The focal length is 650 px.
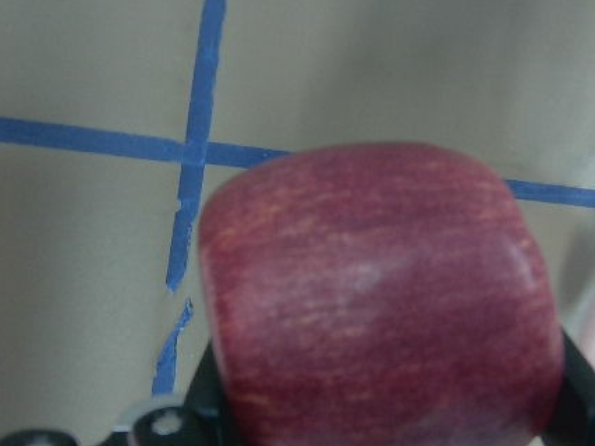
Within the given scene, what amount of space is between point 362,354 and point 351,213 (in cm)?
2.5

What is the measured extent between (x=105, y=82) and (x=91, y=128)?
1.9cm

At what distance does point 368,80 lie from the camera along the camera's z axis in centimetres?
29.3

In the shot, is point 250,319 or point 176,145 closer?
point 250,319

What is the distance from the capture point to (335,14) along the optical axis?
0.920ft

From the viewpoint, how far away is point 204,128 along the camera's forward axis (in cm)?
27.9

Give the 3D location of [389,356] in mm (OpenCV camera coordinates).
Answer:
(16, 24, 115)

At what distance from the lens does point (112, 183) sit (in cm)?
27.5

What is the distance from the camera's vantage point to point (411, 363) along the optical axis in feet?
0.380

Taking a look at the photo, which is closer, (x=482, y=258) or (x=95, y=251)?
(x=482, y=258)

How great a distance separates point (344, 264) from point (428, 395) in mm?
28

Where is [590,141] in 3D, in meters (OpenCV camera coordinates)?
(0.154, -0.043, 0.334)

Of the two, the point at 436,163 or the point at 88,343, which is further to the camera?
the point at 88,343

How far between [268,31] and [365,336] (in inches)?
7.52

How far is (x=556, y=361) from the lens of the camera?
126 mm

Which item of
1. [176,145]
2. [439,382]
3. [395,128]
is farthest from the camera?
[395,128]

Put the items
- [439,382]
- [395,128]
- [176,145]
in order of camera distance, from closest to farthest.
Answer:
[439,382], [176,145], [395,128]

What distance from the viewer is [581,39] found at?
1.038 feet

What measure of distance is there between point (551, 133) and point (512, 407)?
0.775 ft

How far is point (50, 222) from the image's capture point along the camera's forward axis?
0.896ft

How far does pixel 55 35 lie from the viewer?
10.03 inches

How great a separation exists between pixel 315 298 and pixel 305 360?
0.011m

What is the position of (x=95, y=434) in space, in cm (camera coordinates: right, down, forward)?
(-9.1, 9.5, 30.3)
